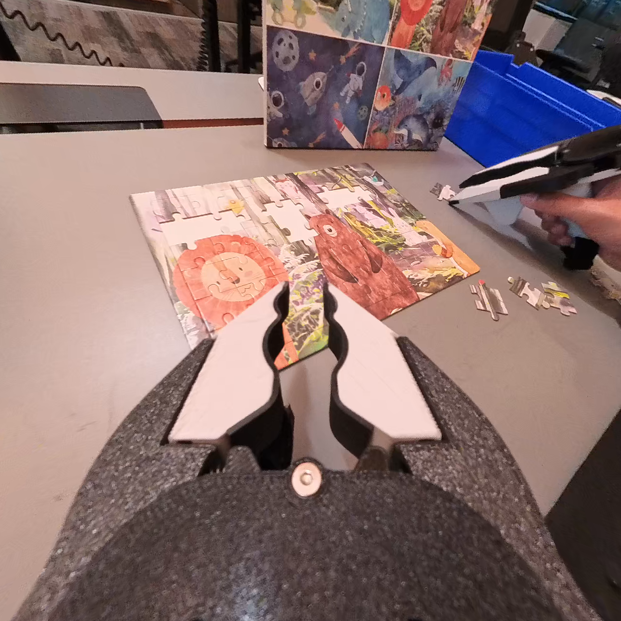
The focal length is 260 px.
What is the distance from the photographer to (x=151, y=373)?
16.6cm

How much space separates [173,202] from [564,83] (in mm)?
697

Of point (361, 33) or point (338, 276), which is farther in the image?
point (361, 33)

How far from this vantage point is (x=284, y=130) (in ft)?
1.096

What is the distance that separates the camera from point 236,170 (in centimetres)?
30.3

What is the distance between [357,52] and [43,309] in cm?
40.8

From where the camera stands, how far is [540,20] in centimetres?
317.0

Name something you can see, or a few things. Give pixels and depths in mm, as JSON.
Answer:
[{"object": "illustrated puzzle box", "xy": [366, 77], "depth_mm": 330}, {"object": "blue bin", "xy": [524, 111], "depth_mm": 376}, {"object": "puzzle board", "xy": [302, 242], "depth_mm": 259}]

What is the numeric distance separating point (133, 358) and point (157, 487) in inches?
5.61

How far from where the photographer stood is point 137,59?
1923mm

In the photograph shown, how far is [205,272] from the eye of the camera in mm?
216

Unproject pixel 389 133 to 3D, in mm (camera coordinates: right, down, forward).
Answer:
(120, -267, 394)

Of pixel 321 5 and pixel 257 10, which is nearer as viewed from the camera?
pixel 321 5

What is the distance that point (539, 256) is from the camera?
332 mm

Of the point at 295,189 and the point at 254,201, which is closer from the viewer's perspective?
the point at 254,201

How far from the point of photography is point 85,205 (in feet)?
0.753

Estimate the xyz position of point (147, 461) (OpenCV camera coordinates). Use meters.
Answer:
(-0.036, 0.034, 0.058)

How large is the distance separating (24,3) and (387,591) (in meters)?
3.828
